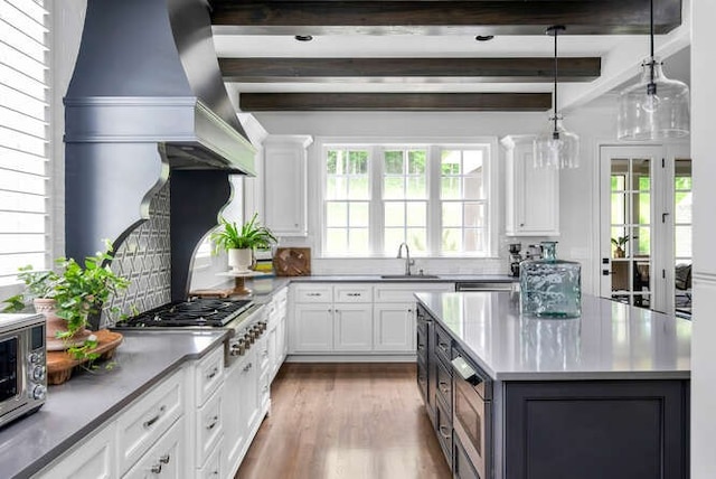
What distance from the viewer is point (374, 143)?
5.96 metres

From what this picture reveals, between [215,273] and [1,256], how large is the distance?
2.76 meters

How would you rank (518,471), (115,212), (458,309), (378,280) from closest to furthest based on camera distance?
(518,471) < (115,212) < (458,309) < (378,280)

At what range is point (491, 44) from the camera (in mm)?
4223

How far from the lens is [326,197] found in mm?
6051

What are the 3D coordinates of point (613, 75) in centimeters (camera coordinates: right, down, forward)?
(212, -136, 433)

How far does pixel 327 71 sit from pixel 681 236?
14.5ft

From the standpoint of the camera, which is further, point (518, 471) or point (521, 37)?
point (521, 37)

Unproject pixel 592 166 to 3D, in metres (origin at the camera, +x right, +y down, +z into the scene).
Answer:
(2.66, -0.83, 5.93)

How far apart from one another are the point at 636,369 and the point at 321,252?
4459 mm

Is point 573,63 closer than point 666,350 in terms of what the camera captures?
No

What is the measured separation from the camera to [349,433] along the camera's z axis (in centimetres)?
347

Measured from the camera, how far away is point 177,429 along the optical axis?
1.88m

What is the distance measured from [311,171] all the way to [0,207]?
4.31m

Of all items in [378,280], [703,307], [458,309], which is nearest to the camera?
[703,307]

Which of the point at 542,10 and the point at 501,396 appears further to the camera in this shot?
the point at 542,10

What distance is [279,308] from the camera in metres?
4.62

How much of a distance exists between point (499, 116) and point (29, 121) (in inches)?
197

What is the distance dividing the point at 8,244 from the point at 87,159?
1.61 feet

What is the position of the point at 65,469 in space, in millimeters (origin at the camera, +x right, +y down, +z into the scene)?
(-632, 497, 1127)

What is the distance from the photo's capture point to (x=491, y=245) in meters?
6.00

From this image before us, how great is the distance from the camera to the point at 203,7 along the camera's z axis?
2.89m

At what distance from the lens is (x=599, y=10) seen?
330cm
